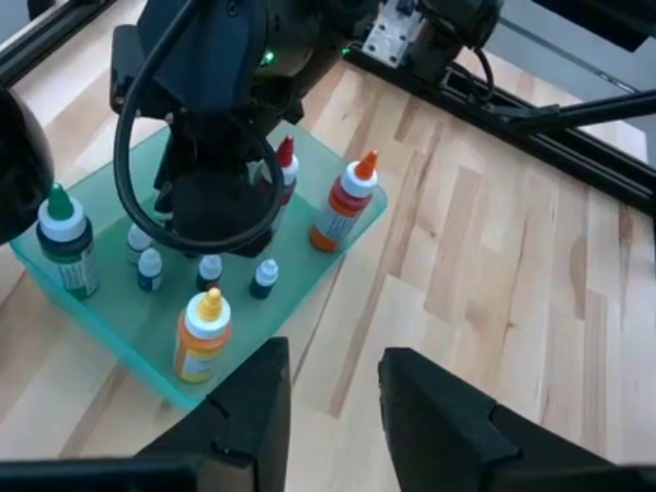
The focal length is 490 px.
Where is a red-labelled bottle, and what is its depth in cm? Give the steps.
Position in the image: (350, 193)
Opposite edges: (331, 190), (362, 211)
Size in the image = √((362 − 331)² + (211 − 190)²) = 37 px
Actual size ≈ 3.2 cm
Distance from the camera = focal length × actual size ÷ size in the image = 490 × 3.2 ÷ 37 = 42.4 cm
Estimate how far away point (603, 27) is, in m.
0.822
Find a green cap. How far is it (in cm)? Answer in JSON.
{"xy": [59, 202], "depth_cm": 30.0}
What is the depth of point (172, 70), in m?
0.233
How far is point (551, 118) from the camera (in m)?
0.598
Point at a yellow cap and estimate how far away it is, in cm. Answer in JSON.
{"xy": [210, 307], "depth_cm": 29.4}
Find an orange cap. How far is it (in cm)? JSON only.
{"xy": [368, 165], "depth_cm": 38.5}
